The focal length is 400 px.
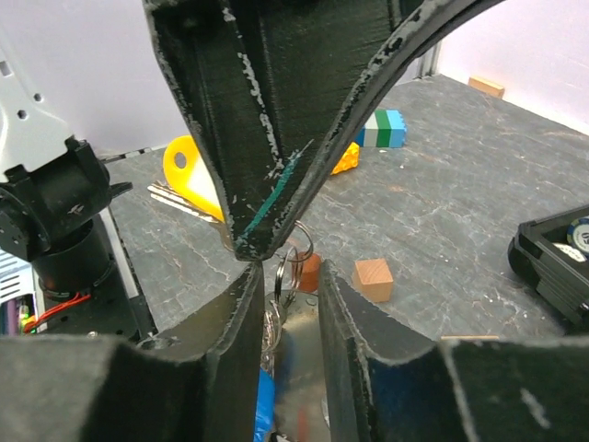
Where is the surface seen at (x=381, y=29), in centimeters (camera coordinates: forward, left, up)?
(9.4, -2.1, 4.5)

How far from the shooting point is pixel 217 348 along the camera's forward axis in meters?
0.070

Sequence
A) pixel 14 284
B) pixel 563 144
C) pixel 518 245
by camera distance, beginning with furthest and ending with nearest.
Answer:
pixel 563 144 → pixel 14 284 → pixel 518 245

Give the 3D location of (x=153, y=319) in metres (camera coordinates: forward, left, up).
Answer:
(0.368, 0.131, -0.092)

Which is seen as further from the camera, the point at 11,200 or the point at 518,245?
the point at 518,245

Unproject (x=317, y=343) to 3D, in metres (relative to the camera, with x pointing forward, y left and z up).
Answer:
(0.345, -0.020, -0.107)

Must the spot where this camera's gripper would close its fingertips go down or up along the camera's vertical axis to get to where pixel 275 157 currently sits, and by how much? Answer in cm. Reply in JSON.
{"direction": "up", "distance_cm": 3.5}

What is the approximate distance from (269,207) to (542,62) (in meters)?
0.762

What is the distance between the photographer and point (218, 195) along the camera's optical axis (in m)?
0.126

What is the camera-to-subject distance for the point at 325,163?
0.110 metres

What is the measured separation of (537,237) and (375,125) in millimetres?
292

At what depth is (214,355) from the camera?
6.3cm

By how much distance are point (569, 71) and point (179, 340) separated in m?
0.795

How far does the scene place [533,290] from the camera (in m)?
0.390

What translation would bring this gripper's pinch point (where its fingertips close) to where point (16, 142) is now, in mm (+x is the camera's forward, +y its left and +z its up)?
(125, 192, 72)

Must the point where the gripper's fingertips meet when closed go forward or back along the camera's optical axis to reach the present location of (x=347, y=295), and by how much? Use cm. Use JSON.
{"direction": "back", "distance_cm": 4.4}

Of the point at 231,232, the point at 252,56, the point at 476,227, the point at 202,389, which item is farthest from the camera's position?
the point at 476,227

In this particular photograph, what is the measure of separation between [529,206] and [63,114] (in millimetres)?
658

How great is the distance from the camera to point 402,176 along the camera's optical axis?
54.3 centimetres

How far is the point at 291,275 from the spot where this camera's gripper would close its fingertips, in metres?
0.241

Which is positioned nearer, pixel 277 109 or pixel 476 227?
pixel 277 109

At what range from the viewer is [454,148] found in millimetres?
601

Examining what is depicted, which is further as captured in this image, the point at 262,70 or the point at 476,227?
the point at 476,227

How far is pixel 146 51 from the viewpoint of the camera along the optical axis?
591 mm

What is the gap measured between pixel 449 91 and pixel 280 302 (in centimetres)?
59.9

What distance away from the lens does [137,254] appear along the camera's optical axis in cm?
43.3

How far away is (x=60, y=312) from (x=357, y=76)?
0.368m
